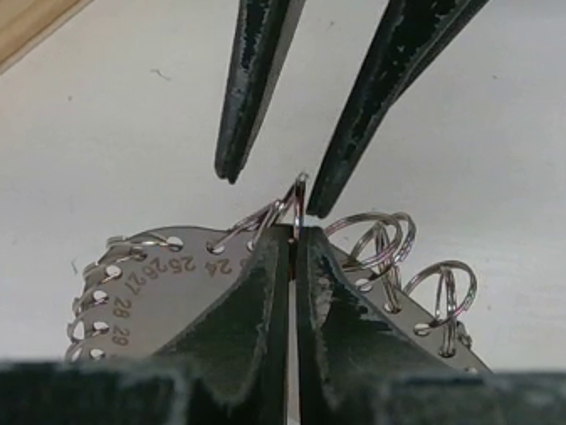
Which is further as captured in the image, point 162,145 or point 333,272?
point 162,145

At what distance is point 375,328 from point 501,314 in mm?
206

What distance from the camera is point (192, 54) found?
40.9cm

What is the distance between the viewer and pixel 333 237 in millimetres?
314

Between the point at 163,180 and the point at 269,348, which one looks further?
the point at 163,180

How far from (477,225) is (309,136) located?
102 mm

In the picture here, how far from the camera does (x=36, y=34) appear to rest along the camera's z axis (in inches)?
17.28

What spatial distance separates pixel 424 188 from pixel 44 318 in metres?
0.192

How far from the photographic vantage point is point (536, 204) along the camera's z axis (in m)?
0.304

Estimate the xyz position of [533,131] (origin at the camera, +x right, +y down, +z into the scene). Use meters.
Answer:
(0.128, -0.041, 0.327)

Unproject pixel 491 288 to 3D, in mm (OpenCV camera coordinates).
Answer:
(91, 33, 285)

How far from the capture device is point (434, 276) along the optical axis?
0.292 meters

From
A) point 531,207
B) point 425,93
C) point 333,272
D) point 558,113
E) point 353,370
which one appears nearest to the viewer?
point 353,370

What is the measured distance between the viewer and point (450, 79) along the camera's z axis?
1.169 feet

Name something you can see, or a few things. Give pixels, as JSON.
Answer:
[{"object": "numbered curved metal plate", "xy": [151, 288]}]

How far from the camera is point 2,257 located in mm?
344

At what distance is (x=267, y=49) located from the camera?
126 mm

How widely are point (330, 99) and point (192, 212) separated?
3.93 inches
